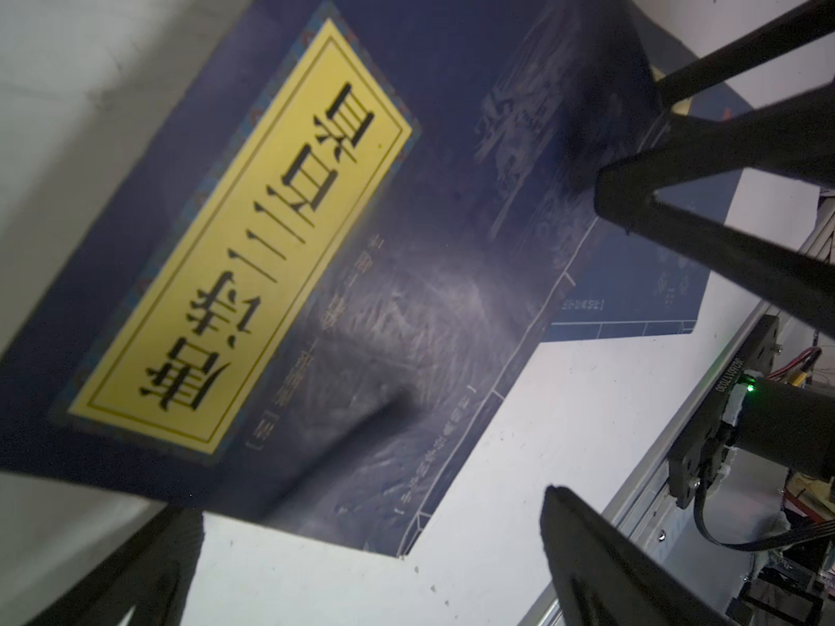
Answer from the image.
Tell me the up/down offset of the yellow label at x=181, y=366 relative to the end effector's line of sight in the wrist image. Measure in centimeters. 4.3 cm up
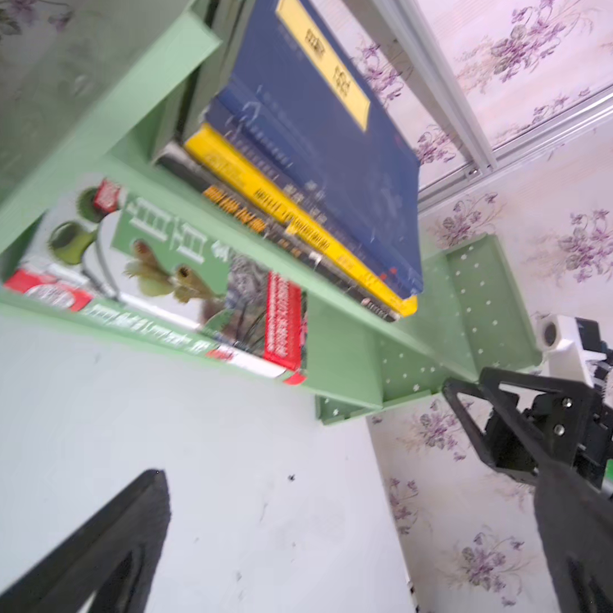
Tell me the up/down offset of the navy book at x=297, y=94 relative to the end effector's line of sight in the wrist image. Measure in centimeters. 7.5 cm up
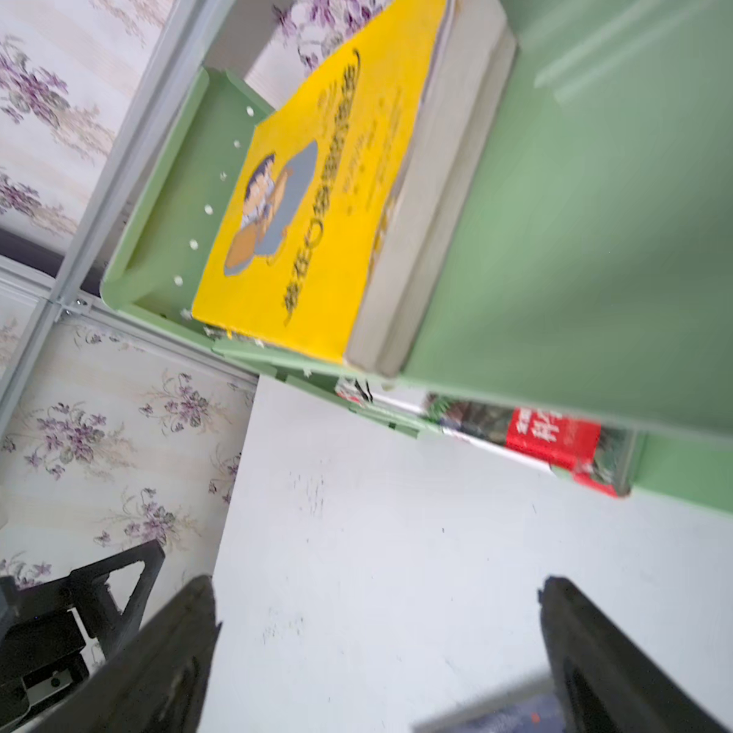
Tell me the up/down offset of the book at x=327, y=255 relative to the end effector's line of sight in the wrist image. Measure in centimeters. 5.0 cm up
